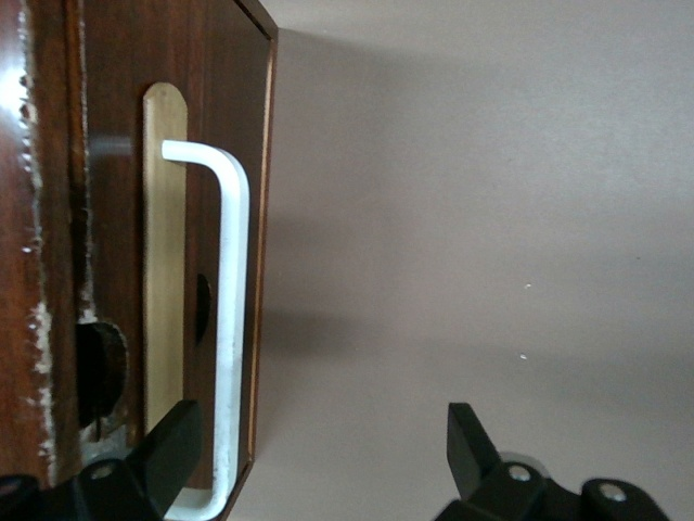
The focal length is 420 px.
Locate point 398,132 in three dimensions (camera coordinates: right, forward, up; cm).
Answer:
(3.4, 29.6, 9.3)

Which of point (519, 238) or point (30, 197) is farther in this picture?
point (519, 238)

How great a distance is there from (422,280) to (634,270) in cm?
14.9

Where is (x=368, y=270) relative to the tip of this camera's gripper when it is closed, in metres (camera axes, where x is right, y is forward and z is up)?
(0.024, 0.152, 0.058)

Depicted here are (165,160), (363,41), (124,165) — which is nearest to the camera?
(124,165)

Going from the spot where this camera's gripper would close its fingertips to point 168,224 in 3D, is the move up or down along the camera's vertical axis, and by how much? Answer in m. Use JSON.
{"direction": "up", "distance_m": 0.079}

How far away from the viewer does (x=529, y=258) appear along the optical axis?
0.987 ft

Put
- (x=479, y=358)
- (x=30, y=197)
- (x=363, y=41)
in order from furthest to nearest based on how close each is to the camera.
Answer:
(x=479, y=358) > (x=363, y=41) > (x=30, y=197)

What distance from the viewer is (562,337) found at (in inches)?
12.13

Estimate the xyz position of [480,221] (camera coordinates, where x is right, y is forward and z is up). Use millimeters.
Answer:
(93, 300, 31)

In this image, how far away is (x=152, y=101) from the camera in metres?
0.153

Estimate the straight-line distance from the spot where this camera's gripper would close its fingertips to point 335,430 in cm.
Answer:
19.2

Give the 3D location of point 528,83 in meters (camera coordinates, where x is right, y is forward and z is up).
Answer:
(0.120, 0.280, 0.122)

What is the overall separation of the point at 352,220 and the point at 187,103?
15.1cm

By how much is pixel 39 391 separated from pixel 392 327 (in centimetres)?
23.5

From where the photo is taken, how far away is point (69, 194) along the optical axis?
12.0cm

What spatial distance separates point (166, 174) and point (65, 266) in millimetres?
59

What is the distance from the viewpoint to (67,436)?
0.130 metres

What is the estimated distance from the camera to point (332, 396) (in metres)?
0.338

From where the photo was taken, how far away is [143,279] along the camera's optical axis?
0.533 ft

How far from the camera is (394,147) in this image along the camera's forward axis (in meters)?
0.298

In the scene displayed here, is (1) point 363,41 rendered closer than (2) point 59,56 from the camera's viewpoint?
No

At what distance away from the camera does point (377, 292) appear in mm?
318

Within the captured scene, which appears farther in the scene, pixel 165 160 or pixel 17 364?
pixel 165 160

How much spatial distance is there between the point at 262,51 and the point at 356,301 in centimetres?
18.6

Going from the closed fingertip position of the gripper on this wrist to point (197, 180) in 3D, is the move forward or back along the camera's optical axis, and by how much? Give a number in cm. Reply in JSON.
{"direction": "forward", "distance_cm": 2.9}

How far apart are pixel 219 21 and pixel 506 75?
18.5 cm
